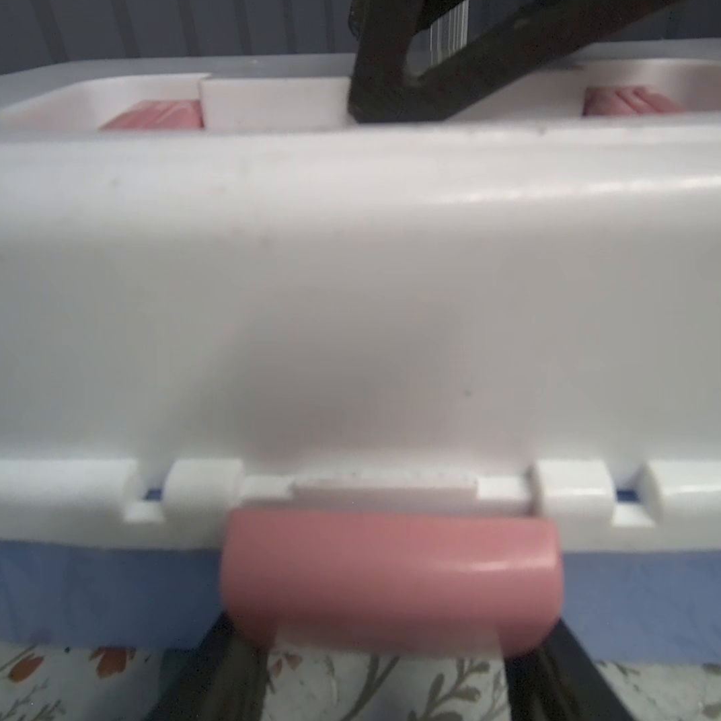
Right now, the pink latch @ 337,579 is 0.035 m from the gripper tips.
